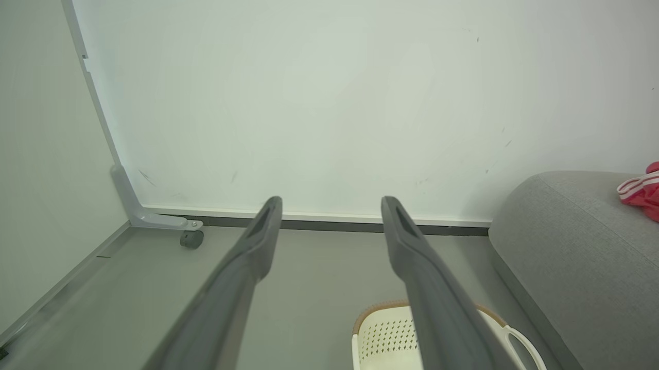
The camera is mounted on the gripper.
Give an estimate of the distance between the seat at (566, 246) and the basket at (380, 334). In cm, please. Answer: about 41.5 cm
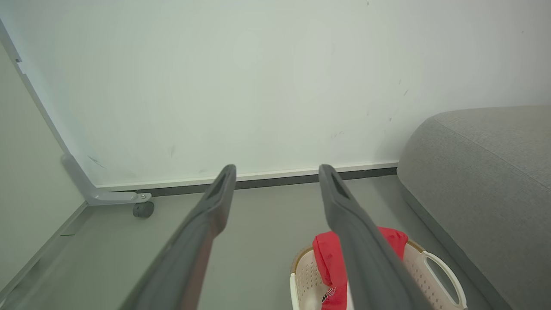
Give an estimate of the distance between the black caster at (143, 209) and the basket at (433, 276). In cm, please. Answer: about 80.9 cm
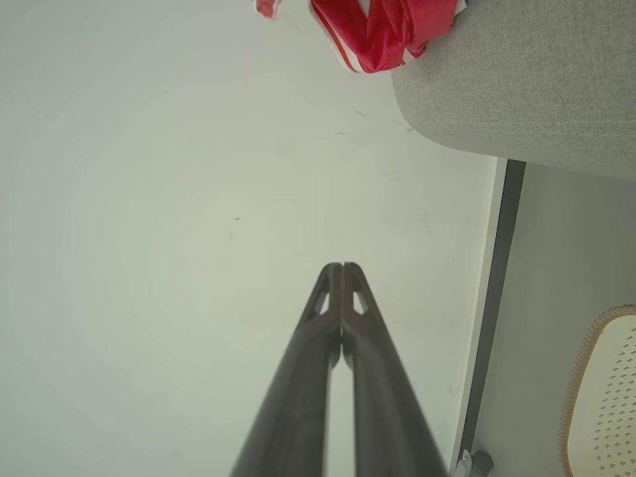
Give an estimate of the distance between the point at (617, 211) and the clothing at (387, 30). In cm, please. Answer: about 45.8 cm
